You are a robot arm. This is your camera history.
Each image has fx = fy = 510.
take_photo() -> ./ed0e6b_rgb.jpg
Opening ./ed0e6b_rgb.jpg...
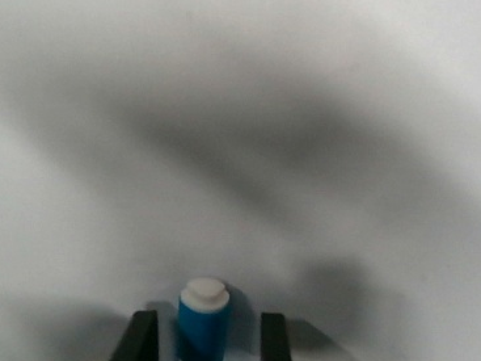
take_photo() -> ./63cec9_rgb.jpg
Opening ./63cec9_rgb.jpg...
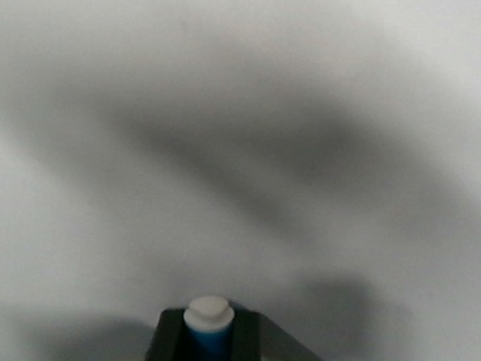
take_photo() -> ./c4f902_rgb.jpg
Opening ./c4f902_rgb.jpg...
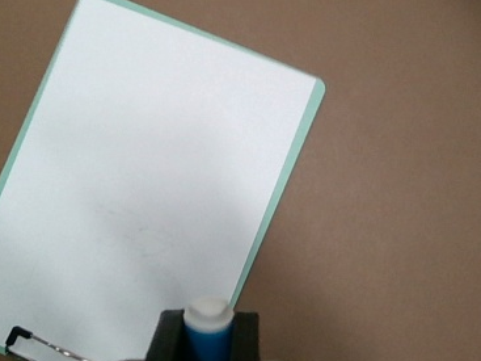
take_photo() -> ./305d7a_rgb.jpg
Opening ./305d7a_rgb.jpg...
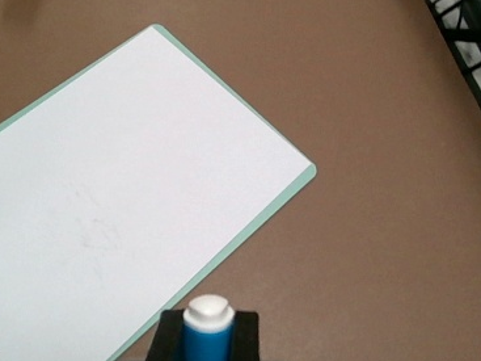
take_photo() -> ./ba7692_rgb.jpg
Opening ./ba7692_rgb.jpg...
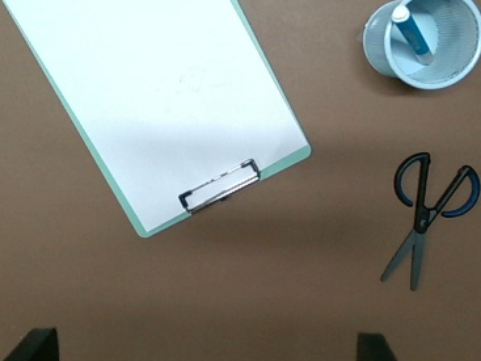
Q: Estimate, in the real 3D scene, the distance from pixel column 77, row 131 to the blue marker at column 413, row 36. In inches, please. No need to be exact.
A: 14 inches
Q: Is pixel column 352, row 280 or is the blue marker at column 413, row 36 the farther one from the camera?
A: pixel column 352, row 280
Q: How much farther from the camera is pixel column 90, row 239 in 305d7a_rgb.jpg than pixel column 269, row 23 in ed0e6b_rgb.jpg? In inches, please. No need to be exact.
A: 10 inches
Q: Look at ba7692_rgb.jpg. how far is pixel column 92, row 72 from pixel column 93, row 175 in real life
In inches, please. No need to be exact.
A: 5 inches
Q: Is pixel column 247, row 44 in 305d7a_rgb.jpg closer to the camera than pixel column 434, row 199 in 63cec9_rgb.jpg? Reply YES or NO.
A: NO
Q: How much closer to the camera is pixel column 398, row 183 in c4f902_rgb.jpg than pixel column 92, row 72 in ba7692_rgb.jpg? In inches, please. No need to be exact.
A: 6 inches
